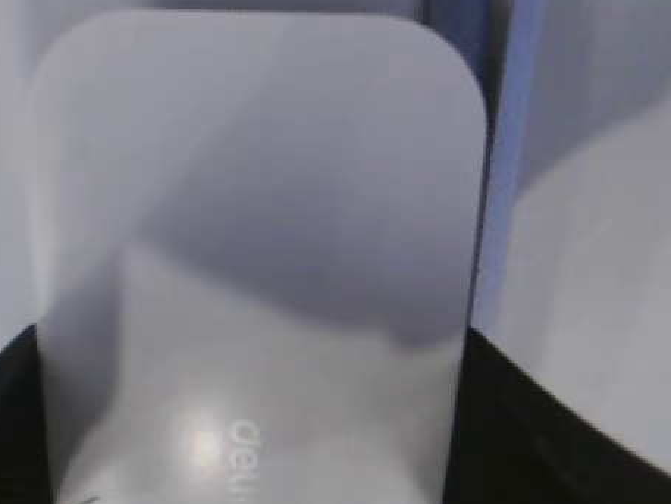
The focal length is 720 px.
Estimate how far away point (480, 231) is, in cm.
13.3
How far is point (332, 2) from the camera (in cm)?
11.9
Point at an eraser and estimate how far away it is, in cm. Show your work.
Location: (256, 228)
Endpoints: (50, 302), (467, 304)
Apparent size = √((467 − 50)² + (304 − 302)²) = 417 px
Physical size ≈ 5.9 cm
Depth = focal length × physical size / apparent size = 720 × 5.9 / 417 = 10.2 cm
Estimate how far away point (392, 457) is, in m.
0.110
